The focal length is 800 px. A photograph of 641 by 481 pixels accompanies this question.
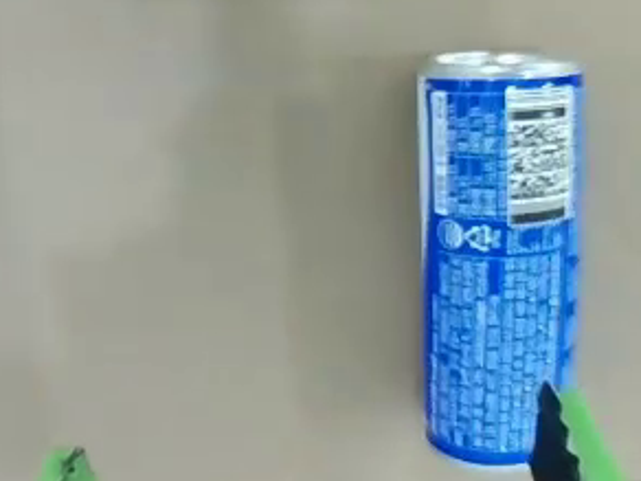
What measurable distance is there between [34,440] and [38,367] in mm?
32

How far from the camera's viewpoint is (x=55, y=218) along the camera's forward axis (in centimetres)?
27.3

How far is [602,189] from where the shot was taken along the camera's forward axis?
29.6cm

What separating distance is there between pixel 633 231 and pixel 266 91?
0.15 metres

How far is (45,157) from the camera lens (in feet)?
0.88

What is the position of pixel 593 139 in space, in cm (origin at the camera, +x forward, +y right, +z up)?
(29.0, 10.4, 3.8)

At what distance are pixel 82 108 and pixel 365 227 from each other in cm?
10.9

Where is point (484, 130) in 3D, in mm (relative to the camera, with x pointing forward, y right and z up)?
(230, 48, 32)

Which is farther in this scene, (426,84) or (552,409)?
(426,84)

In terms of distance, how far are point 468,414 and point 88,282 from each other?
14.2 centimetres

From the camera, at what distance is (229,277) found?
28.6 cm

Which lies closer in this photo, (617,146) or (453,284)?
(453,284)

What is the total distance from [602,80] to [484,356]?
117 mm

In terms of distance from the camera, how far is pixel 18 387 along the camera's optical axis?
28.7 centimetres

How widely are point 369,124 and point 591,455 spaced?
176mm

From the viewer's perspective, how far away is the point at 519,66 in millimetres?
234

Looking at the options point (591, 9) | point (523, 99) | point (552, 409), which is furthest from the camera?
point (591, 9)

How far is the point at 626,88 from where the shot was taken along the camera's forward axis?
0.29 m

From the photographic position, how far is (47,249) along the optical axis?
0.28 meters

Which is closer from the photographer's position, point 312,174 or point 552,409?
point 552,409

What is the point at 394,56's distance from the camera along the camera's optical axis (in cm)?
27.3

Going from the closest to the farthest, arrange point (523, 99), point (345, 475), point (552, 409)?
1. point (552, 409)
2. point (523, 99)
3. point (345, 475)

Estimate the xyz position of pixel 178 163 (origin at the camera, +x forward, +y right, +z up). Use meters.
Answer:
(0.274, -0.049, 0.027)
